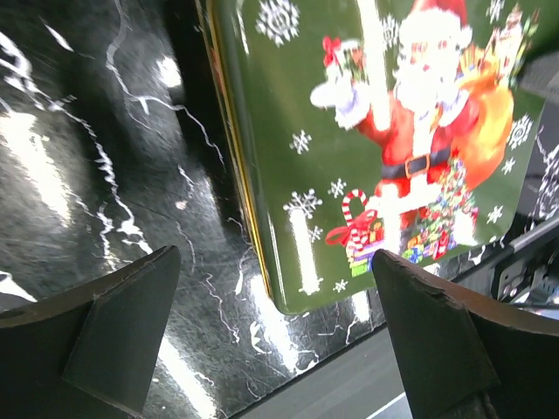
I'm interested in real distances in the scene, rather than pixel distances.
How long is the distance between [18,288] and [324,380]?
0.258 m

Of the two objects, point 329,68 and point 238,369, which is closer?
point 329,68

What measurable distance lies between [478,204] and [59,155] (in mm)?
227

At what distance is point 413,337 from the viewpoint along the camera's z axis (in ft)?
0.351

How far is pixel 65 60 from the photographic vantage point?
5.87 inches

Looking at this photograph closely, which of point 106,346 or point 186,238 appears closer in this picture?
point 106,346

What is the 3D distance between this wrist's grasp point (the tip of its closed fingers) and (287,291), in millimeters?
36

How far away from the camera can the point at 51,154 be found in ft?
0.526

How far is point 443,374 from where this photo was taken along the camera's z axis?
0.087 m

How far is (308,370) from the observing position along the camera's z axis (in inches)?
12.19

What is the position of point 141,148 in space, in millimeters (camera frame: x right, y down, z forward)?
(-72, -33, 177)

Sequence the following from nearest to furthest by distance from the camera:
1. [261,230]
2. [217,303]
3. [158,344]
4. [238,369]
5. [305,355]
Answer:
[158,344] → [261,230] → [217,303] → [238,369] → [305,355]

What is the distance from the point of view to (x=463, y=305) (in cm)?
8.5

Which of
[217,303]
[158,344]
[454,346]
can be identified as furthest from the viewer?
[217,303]

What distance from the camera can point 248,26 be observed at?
0.113m

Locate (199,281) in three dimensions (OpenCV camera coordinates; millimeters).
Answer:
(-53, 45, 222)

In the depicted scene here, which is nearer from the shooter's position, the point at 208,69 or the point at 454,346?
the point at 454,346

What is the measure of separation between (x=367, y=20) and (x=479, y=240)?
0.161 meters

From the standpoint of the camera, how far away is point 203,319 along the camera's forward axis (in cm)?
23.6

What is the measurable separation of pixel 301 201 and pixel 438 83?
8.0 centimetres

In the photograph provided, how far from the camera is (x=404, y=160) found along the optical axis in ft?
0.537

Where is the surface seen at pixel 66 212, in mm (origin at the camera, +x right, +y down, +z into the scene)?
(-110, 0, 173)

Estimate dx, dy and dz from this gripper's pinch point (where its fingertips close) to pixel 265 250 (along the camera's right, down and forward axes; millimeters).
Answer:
(-6, -1, 15)

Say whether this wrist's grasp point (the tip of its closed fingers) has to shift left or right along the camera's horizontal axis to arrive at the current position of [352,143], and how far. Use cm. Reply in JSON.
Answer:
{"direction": "right", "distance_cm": 3.3}

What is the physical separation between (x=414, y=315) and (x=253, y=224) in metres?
0.084

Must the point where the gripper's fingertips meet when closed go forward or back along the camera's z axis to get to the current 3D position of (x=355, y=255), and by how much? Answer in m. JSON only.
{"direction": "forward", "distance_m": 0.034}

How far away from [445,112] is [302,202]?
80 mm
